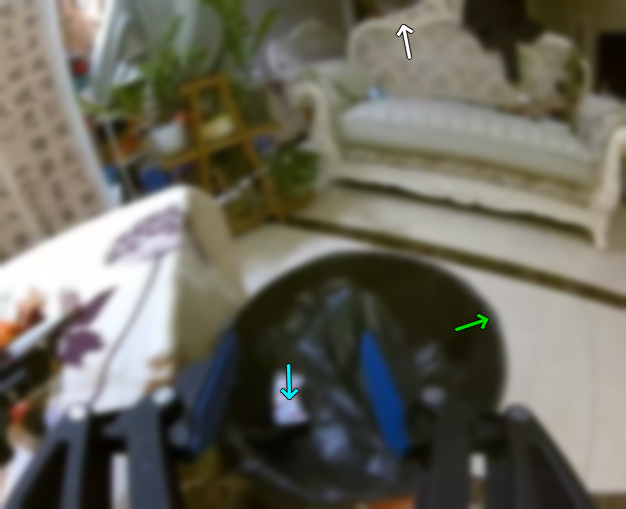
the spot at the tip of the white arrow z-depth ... 152.1 cm
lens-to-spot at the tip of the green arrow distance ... 25.4 cm
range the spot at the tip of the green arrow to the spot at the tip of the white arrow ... 206.5 cm
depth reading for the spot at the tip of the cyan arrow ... 29.3 cm
